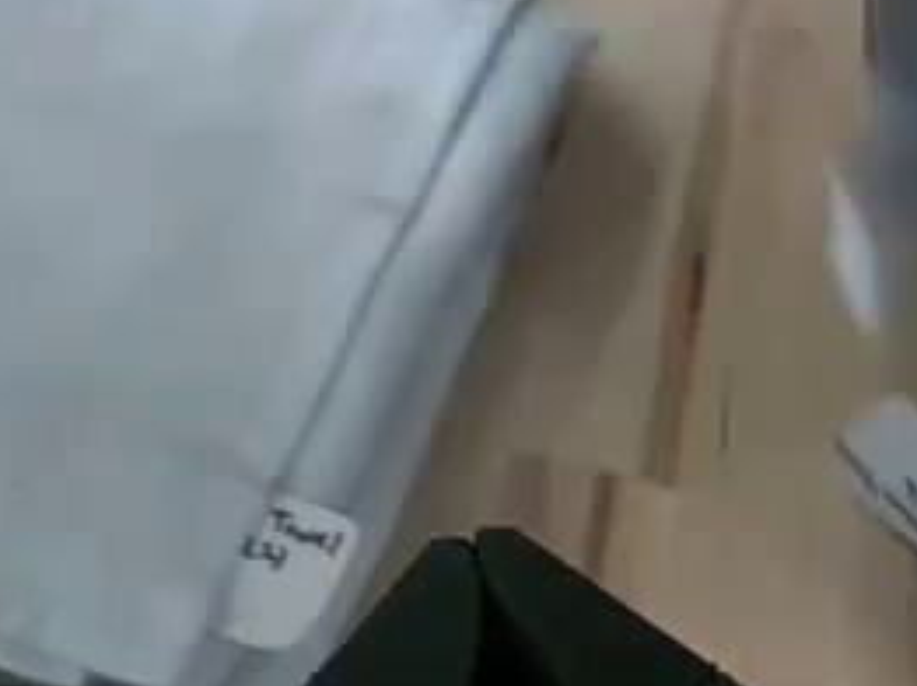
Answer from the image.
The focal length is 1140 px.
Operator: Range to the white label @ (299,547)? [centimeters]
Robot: 24.2 centimeters
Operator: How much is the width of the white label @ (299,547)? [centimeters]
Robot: 2.0 centimeters
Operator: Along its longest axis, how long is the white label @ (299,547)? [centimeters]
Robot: 3.2 centimeters
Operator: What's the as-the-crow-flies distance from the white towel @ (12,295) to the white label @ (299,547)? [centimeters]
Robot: 9.4 centimeters
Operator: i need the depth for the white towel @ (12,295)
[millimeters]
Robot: 270 millimeters
